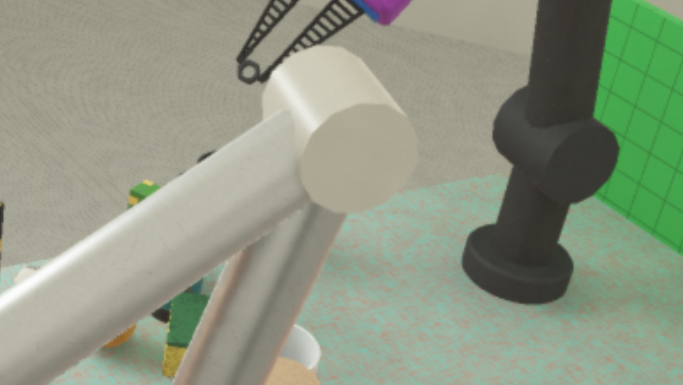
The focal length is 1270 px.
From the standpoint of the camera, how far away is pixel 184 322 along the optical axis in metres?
1.18

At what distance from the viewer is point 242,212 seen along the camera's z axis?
55.7 cm

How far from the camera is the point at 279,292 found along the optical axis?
60.3cm

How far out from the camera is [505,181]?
5.513ft

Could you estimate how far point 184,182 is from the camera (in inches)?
22.09
